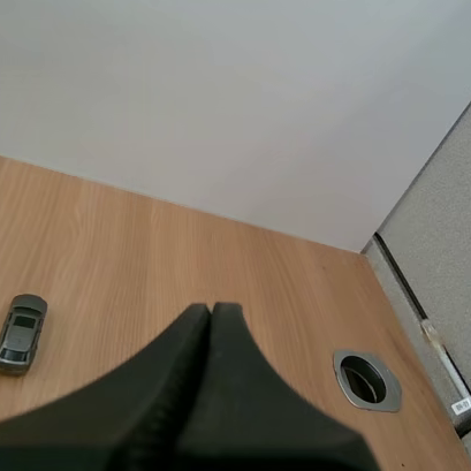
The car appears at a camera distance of 30.8 cm.
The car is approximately 2.6 cm in width.
